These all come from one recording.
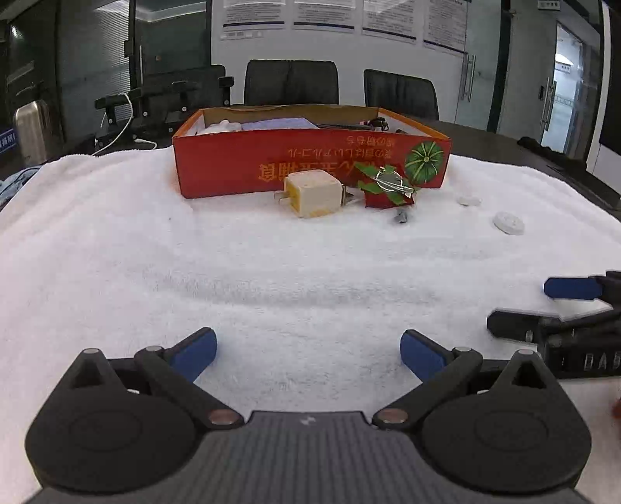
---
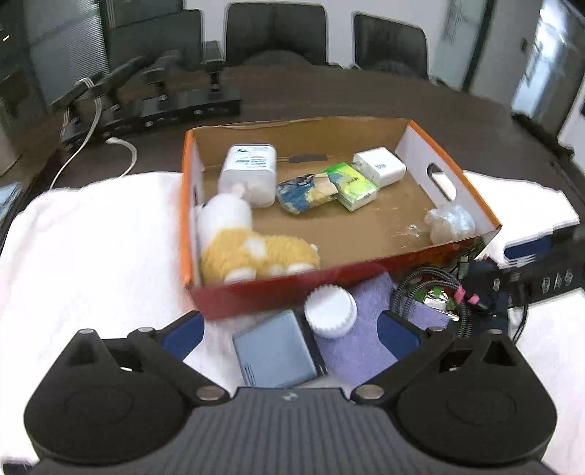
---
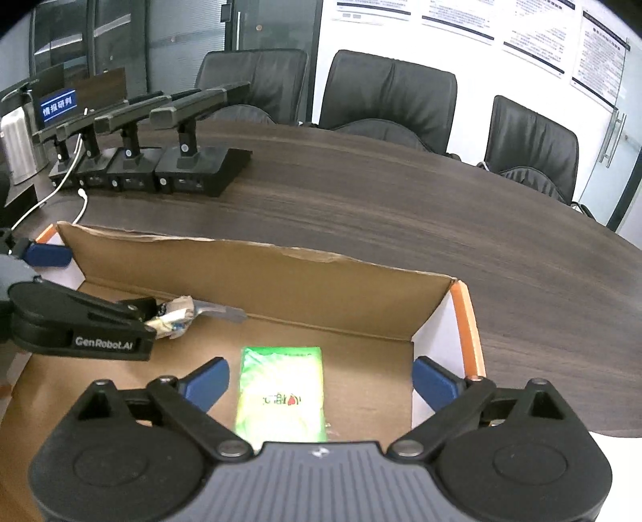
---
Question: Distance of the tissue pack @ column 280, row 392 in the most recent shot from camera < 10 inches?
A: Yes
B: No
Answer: A

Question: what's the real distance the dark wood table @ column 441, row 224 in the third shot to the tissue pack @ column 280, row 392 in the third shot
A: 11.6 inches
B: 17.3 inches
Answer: A

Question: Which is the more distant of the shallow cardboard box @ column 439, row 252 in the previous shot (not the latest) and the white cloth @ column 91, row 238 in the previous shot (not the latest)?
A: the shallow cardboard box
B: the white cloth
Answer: B

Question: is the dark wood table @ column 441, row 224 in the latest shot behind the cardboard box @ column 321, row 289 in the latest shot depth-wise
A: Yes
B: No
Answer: A

